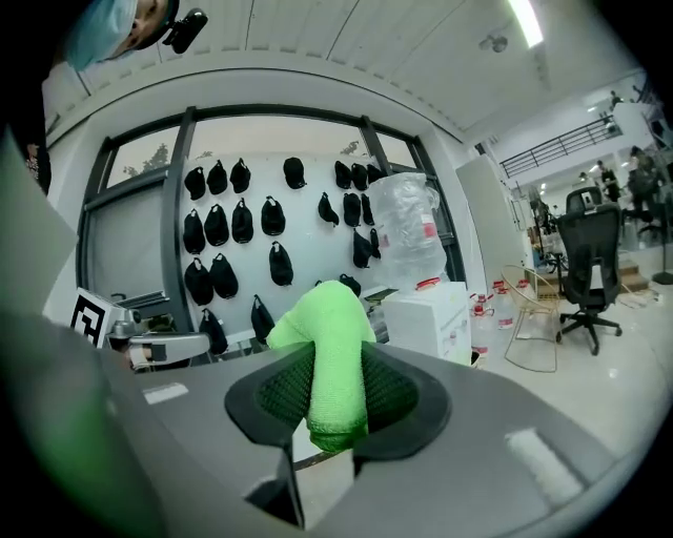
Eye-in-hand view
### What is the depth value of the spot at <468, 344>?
581 mm.

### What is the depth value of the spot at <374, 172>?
1273 mm.

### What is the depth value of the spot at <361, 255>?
1116 mm.

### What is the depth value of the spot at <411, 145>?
1807 mm.

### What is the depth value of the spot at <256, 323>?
795 mm.

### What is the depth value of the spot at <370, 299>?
1244 mm.

